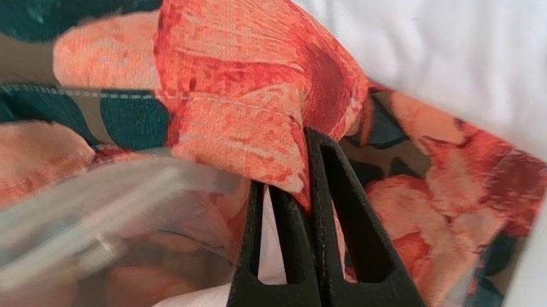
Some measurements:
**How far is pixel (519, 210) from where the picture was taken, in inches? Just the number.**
8.3

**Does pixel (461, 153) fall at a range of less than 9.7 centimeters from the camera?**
No

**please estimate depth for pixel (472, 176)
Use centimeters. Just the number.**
22.6

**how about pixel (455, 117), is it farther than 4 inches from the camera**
Yes

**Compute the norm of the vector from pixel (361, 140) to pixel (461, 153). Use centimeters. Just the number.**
5.5

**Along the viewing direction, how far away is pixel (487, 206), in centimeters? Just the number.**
22.2

